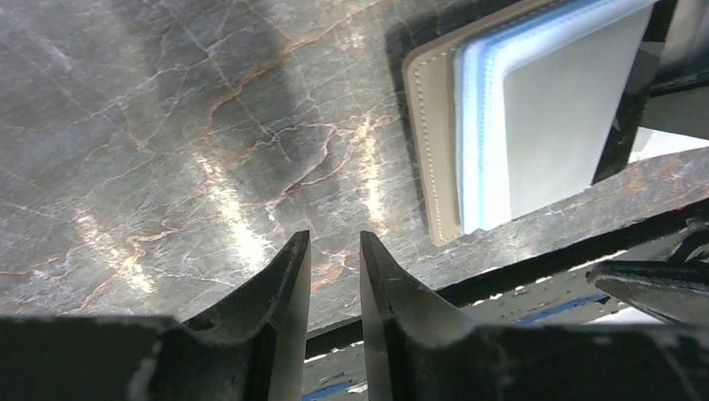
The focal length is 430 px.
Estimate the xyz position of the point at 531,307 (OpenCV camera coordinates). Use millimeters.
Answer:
(126, 76, 310)

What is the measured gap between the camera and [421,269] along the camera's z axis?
22.2 cm

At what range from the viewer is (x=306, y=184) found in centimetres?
15.0

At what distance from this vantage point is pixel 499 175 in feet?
0.514

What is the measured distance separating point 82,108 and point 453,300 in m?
0.225

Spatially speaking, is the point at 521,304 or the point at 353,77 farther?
the point at 521,304

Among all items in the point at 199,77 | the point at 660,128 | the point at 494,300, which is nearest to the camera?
the point at 199,77

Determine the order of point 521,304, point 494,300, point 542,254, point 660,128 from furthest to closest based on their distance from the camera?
point 521,304 → point 494,300 → point 542,254 → point 660,128

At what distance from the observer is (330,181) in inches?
6.01

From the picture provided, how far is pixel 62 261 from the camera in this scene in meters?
0.141

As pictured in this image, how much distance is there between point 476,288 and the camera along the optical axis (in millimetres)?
268

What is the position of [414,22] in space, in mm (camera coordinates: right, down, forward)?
(16, -49, 116)

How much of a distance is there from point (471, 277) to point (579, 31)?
0.170m

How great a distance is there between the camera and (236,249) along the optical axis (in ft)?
0.539

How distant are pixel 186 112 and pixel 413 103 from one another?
67mm

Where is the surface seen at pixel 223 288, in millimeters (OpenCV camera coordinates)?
(-56, 38, 181)

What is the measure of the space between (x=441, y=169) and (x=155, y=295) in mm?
123

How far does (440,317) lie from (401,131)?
80mm

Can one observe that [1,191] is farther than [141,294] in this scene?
No

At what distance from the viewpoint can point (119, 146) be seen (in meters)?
0.116

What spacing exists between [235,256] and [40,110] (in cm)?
8.5

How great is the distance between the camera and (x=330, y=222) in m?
0.170
